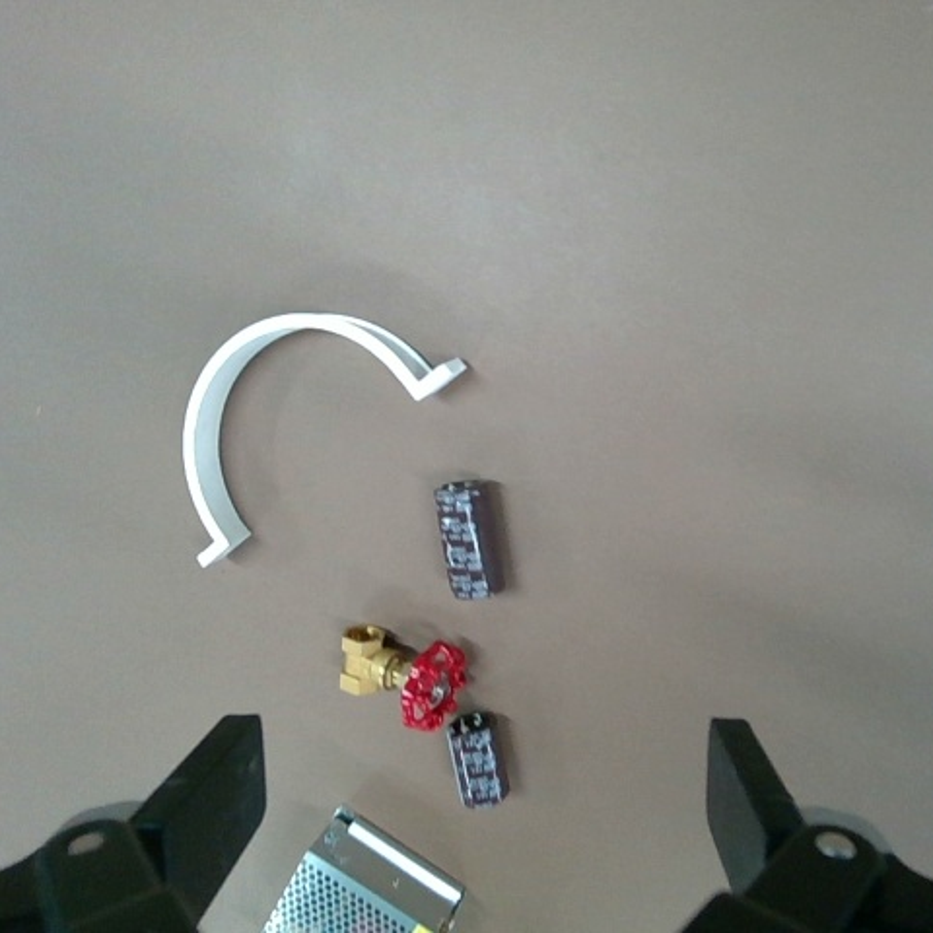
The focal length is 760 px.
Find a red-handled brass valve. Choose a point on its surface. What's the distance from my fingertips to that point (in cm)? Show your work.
Where the fingertips would meet: at (485, 759), depth ~ 16.4 cm
Red-handled brass valve: at (438, 671), depth ~ 41.2 cm
Forward = object depth - fingertip depth = 41.2 - 16.4 = 24.8 cm
Right of the fingertips ~ -4.1 cm
Down from the fingertips ~ 4.6 cm
Straight-line distance = sqrt(forward**2 + right**2 + down**2) = sqrt(24.8**2 + (-4.1)**2 + 4.6**2) = 25.6 cm
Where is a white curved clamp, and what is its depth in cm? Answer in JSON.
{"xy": [205, 413], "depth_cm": 43.5}
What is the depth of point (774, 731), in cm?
41.4
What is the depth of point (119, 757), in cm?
52.0
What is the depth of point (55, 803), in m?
0.541
